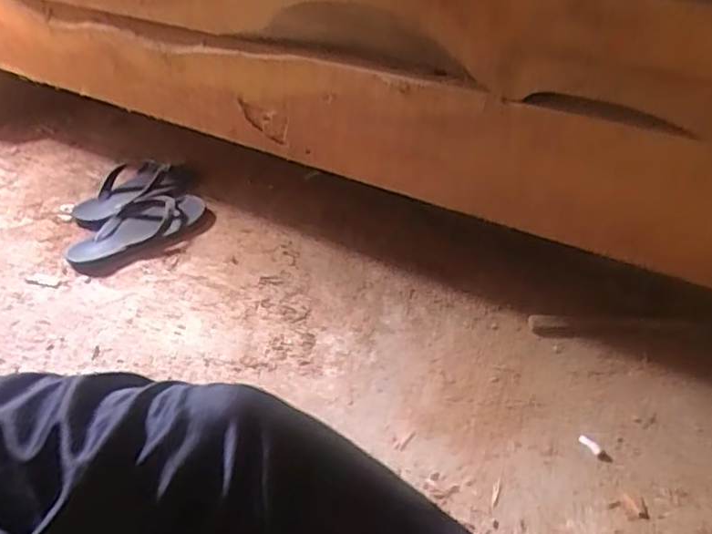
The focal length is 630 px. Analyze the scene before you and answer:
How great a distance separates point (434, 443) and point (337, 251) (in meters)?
0.42

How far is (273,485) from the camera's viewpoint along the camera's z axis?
346 millimetres

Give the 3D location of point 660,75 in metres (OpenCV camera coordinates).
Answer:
(0.345, -0.217, 0.697)

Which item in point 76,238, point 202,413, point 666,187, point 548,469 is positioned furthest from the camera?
point 76,238

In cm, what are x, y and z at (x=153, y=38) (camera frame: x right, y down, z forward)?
(-34.2, -38.7, 108.2)

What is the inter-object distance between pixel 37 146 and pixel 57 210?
1.113 ft

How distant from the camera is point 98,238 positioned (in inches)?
42.12

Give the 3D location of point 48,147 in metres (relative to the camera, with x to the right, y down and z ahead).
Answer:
(-0.669, -0.261, 1.403)

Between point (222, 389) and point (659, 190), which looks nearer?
point (222, 389)

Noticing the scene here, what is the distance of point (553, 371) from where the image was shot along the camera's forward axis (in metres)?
0.81

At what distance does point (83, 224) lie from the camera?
3.643 ft

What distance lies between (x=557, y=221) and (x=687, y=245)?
0.537ft

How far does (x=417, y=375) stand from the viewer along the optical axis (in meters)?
0.79

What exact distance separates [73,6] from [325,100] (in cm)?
60.2

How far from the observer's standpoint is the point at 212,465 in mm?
348

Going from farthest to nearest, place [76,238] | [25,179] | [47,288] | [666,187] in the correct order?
[25,179], [76,238], [47,288], [666,187]

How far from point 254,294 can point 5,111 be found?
0.97 meters

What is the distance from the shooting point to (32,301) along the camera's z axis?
37.12 inches

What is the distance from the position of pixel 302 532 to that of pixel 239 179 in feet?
3.34

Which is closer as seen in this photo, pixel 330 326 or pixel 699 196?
pixel 699 196

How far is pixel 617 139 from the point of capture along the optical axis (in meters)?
0.76

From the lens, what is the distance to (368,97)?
0.82m

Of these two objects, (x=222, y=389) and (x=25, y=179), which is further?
(x=25, y=179)
